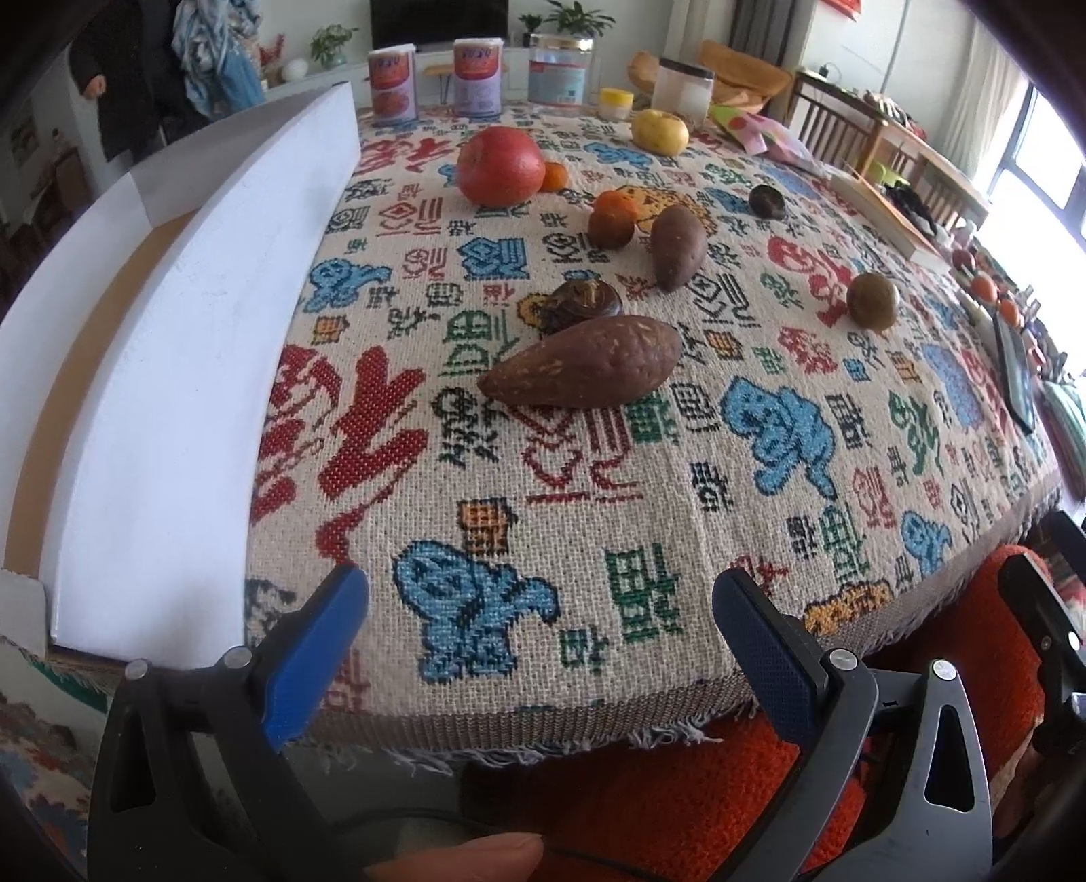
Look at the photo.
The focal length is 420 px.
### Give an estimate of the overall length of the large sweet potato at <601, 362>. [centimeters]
The estimated length of the large sweet potato at <601, 362> is 8.5 cm.

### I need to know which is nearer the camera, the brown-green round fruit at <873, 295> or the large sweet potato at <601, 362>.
In the depth comparison of the brown-green round fruit at <873, 295> and the large sweet potato at <601, 362>, the closer one is the large sweet potato.

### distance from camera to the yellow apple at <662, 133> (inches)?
Relative to the camera, the yellow apple at <662, 133> sits at a depth of 13.7 in.

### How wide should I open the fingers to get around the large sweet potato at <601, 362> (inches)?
The large sweet potato at <601, 362> has a width of 1.4 in.

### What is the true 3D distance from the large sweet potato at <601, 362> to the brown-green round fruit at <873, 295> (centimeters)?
From the large sweet potato at <601, 362> to the brown-green round fruit at <873, 295> it is 25.1 cm.

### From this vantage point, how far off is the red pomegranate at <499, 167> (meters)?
The red pomegranate at <499, 167> sits 0.236 m from the camera.

